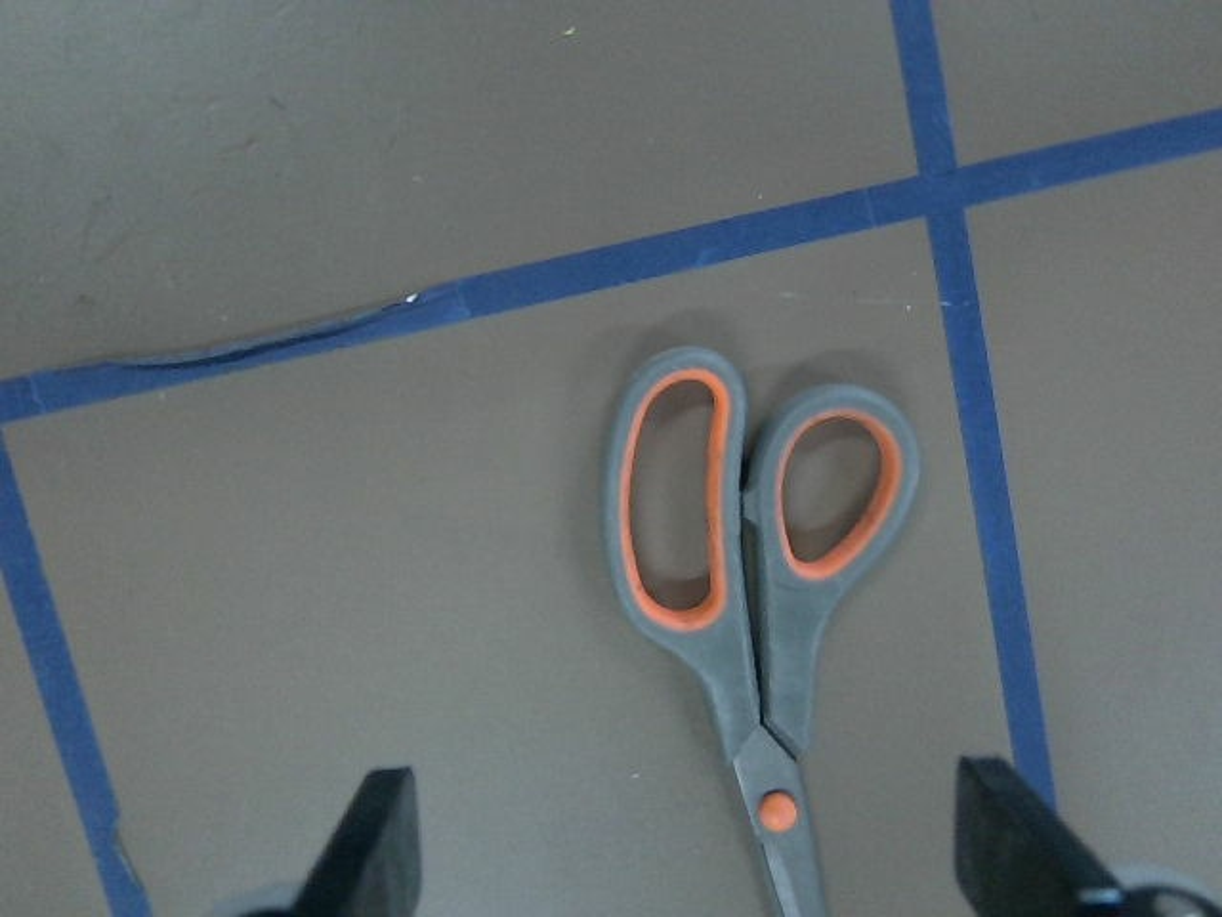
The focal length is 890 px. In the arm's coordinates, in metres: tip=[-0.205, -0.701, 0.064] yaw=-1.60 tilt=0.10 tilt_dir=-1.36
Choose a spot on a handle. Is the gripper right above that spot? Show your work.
Handle: pixel (707, 635)
Where the gripper would land: (638, 667)
Offset right in the image ≈ 0.017 m
Offset up in the image ≈ 0.009 m
Image right, in the arm's axes = (cos(yaw), sin(yaw)) = (cos(-1.60), sin(-1.60)) = (-0.029, -1.000)
Image up, in the arm's axes = (-sin(yaw), cos(yaw)) = (1.000, -0.029)
Move = offset right × image right + offset up × image up = 0.017 × (-0.029, -1.000) + 0.009 × (1.000, -0.029) = (0.009, -0.017) m
Target = tip + move = (-0.205, -0.701) + (0.009, -0.017) = (-0.196, -0.718) m
Distance to move = √(0.009² + (-0.017)²) = 0.019 m
Lined up (within 0.02 m)? 0.019 < 0.02, so yes
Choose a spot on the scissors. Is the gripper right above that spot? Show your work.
Scissors: pixel (757, 686)
Where the gripper would land: (638, 667)
Offset right in the image ≈ 0.030 m
Offset up in the image ≈ -0.005 m
Image right, in the arm's axes = (cos(yaw), sin(yaw)) = (cos(-1.60), sin(-1.60)) = (-0.029, -1.000)
Image up, in the arm's axes = (-sin(yaw), cos(yaw)) = (1.000, -0.029)
Move = offset right × image right + offset up × image up = 0.030 × (-0.029, -1.000) + (-0.005) × (1.000, -0.029) = (-0.006, -0.030) m
Target = tip + move = (-0.205, -0.701) + (-0.006, -0.030) = (-0.211, -0.731) m
Distance to move = √((-0.006)² + (-0.030)²) = 0.031 m
Lined up (within 0.02 m)? 0.031 ≥ 0.02, so no
